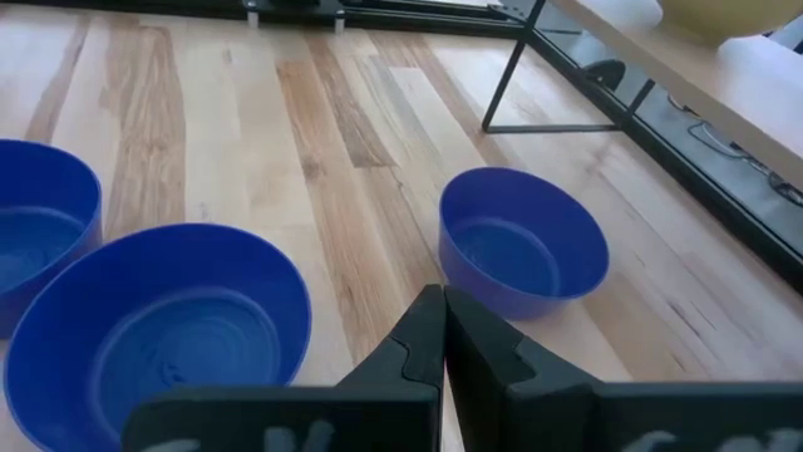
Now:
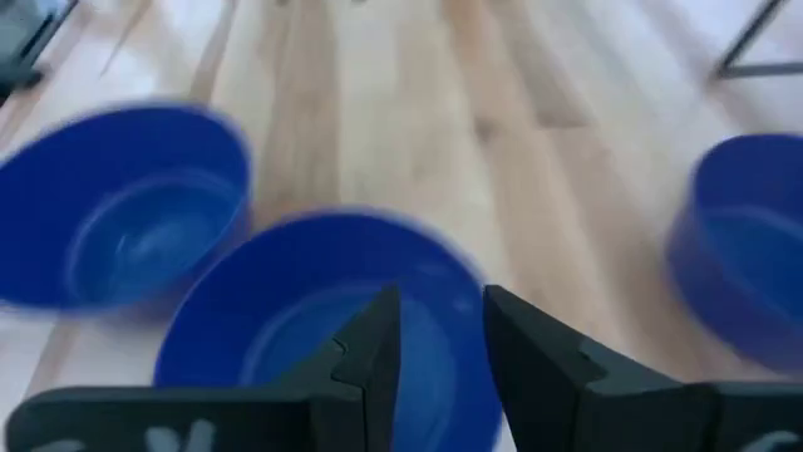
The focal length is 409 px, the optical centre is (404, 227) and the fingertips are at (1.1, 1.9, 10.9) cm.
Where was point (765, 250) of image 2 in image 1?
[501, 245]
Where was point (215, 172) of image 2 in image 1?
[61, 202]
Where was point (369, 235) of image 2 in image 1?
[217, 243]
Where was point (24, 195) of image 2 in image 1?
out of view
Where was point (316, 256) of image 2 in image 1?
[166, 262]
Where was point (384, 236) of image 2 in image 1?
[231, 244]
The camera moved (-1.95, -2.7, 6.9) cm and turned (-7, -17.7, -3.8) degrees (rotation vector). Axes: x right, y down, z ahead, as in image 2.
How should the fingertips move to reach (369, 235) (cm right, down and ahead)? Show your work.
Same point in image 1: (217, 243)
Lens distortion: small
Corrected for the turn = (217, 243) rotated by (7, 17.7, 3.8) degrees = (355, 186)
Parallax in y = 186 − 235 = -49 px
Pixels from centre = 186 − 227 = -41 px
Depth = (focal length × move down − pixels from centre × move ahead) ÷ parallax = (409 × (-2.7) − (-41) × 6.9) ÷ (-49) = (-1104.3 − (-282.9)) ÷ (-49) = -821.4 ÷ (-49) = 16.8 cm
Right of the camera = (x − centre x) × depth ÷ focal length = (369 − 404) × 16.8 ÷ 409 = -1.4 cm
Down from the camera = (y − centre y) × depth ÷ focal length = (235 − 227) × 16.8 ÷ 409 = 0.3 cm
From the fingertips = (right, down, depth) − fingertips = (-1.4, 0.3, 16.8) − (1.1, 1.9, 10.9) = (-2.5, -1.6, 5.9) cm
Between the fingers? no
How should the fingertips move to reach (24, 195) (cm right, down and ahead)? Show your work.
Same point in image 1: out of view, so can't triangulate
Depth by eye ≈ 18.7 cm
Right of the camera ≈ -17.6 cm
Down from the camera ≈ -1.5 cm
From the fingertips = (right, down, depth) − fingertips = (-17.6, -1.5, 18.7) − (1.1, 1.9, 10.9) = (-18.7, -3.4, 7.8) cm
Between the fingers? no
